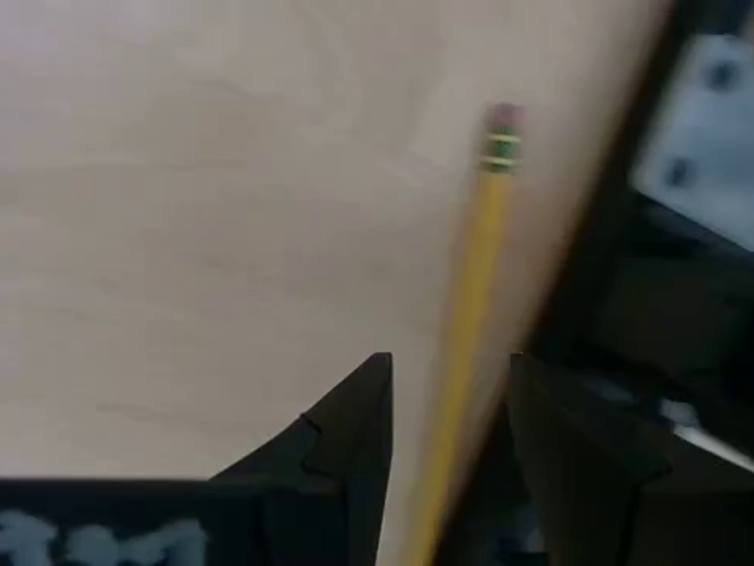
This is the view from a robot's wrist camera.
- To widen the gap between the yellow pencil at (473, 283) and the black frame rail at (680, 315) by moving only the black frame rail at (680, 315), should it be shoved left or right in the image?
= right
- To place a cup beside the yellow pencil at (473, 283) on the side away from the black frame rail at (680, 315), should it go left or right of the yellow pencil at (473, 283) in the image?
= left
